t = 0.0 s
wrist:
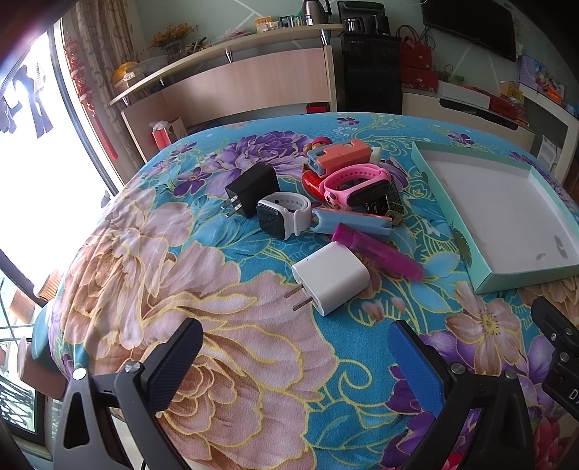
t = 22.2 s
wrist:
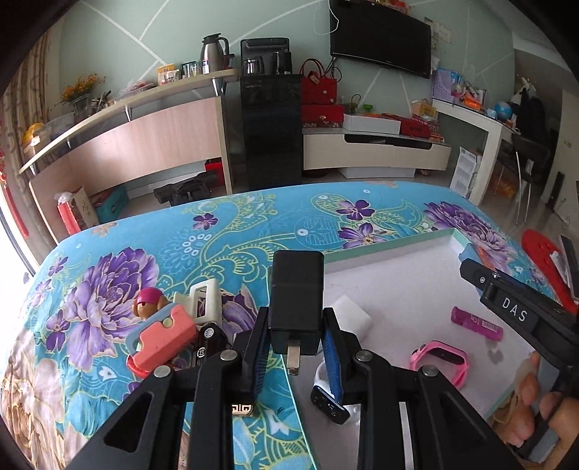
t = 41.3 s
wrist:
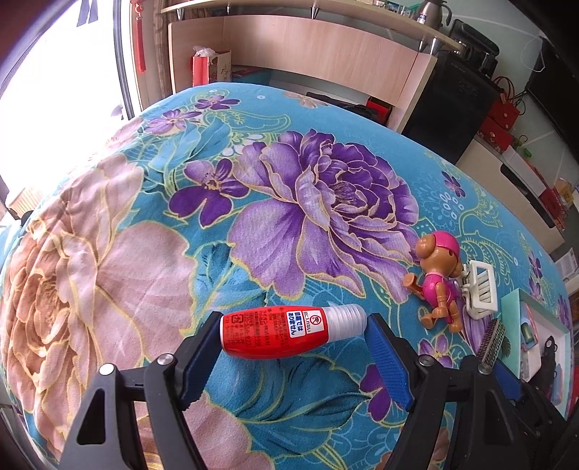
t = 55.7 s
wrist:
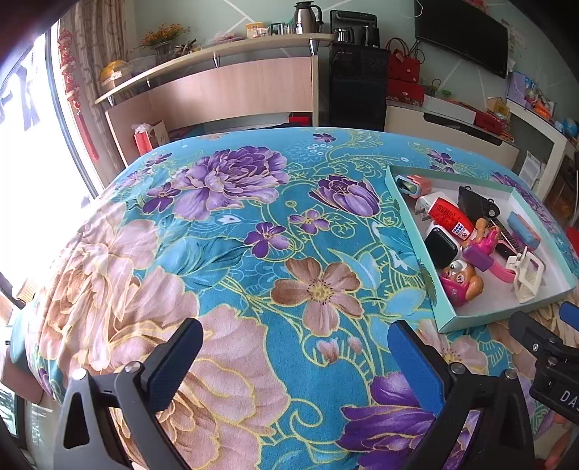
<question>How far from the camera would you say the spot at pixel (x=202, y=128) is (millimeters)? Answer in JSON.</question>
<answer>{"estimate_mm": 1459}</answer>
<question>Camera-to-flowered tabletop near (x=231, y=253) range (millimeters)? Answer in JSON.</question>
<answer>{"estimate_mm": 216}</answer>
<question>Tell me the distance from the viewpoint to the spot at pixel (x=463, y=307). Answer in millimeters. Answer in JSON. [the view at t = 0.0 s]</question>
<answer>{"estimate_mm": 137}</answer>
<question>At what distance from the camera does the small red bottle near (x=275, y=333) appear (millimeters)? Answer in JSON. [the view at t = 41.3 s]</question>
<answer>{"estimate_mm": 102}</answer>
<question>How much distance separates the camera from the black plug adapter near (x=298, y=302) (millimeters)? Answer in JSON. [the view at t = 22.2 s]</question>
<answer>{"estimate_mm": 107}</answer>
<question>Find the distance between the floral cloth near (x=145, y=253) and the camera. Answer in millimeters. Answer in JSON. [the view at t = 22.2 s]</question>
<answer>{"estimate_mm": 289}</answer>
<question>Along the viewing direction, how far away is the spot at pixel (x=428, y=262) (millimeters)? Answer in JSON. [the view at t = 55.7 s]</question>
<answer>{"estimate_mm": 169}</answer>
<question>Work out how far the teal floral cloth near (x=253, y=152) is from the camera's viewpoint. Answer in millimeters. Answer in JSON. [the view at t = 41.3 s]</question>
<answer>{"estimate_mm": 205}</answer>
